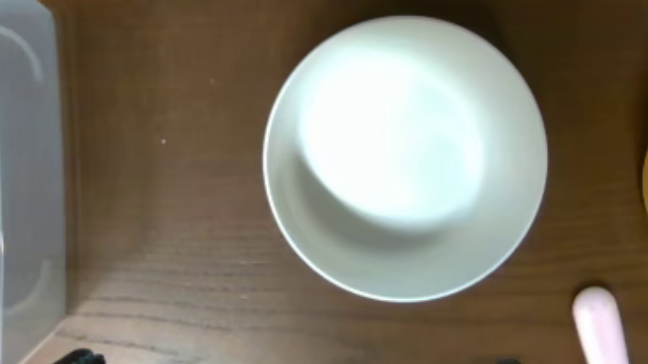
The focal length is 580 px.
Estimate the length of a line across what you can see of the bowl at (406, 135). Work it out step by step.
Physical span ≈ 12.0 cm
Edge pixels: (405, 16), (405, 301)
Span in pixels = 301 − 16 = 285 px
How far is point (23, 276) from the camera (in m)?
0.250
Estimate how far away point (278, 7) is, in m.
0.284
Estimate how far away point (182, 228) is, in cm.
28.9
